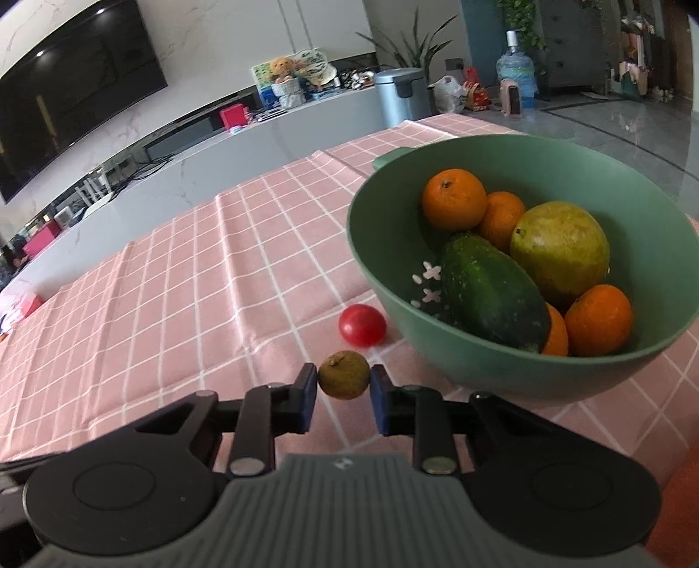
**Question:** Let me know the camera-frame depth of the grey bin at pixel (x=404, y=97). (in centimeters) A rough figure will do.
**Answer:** 127 centimeters.

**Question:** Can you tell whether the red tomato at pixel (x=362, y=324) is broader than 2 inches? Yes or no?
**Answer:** no

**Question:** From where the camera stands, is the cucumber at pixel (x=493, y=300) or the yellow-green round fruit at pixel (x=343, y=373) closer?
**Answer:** The cucumber, it seems.

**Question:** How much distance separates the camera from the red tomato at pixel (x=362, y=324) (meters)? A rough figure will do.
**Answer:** It's about 0.19 meters away.

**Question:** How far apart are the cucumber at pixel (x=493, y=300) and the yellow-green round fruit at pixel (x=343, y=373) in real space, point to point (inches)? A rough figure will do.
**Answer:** approx 3 inches

